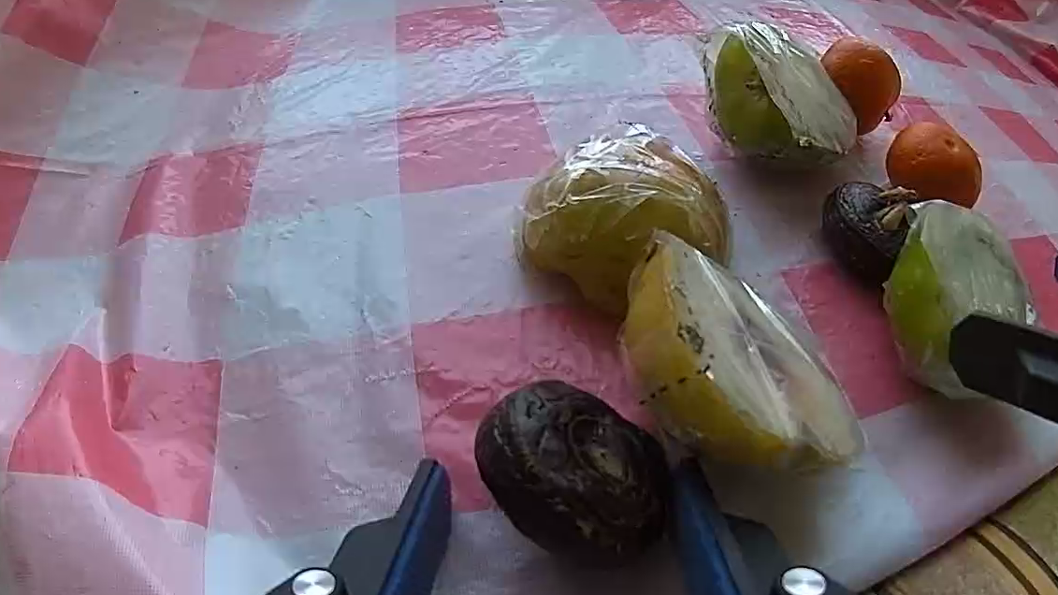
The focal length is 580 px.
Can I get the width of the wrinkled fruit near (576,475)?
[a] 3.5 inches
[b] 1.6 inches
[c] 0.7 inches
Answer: b
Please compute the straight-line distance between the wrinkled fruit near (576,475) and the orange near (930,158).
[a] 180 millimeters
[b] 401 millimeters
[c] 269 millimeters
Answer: a
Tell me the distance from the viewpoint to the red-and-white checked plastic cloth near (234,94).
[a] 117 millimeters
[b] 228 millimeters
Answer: b
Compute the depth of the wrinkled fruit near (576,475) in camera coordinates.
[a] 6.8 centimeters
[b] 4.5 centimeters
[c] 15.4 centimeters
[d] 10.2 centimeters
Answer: d
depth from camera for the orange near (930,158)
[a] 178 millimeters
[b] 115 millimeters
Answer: a
